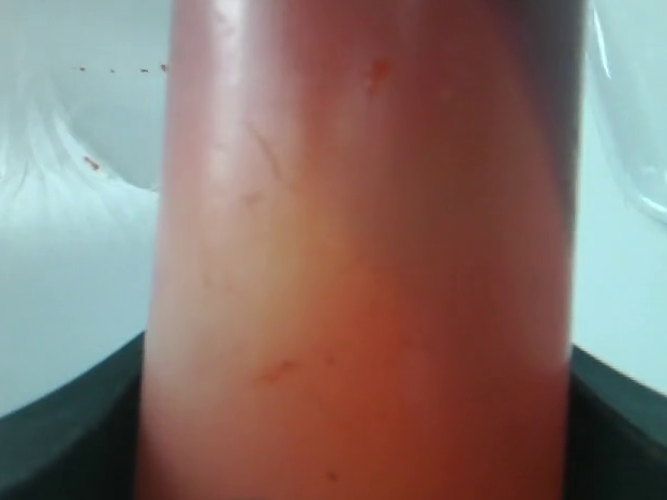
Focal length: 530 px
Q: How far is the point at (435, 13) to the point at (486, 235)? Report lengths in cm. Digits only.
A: 3.0
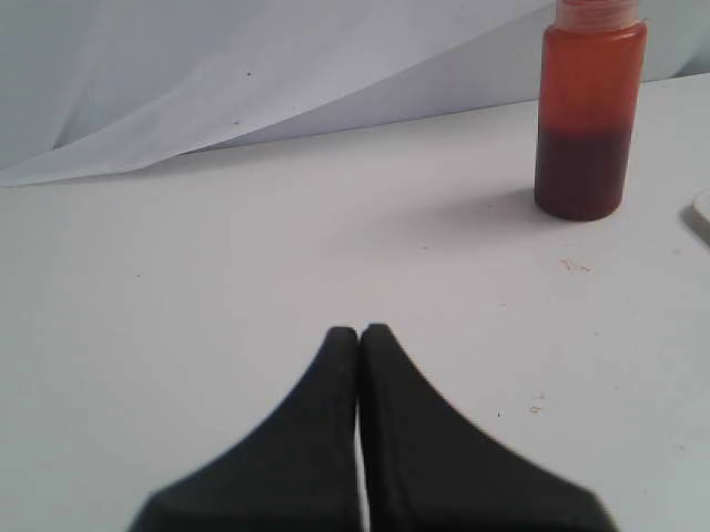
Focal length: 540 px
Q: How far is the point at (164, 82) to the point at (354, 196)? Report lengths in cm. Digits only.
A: 26.6
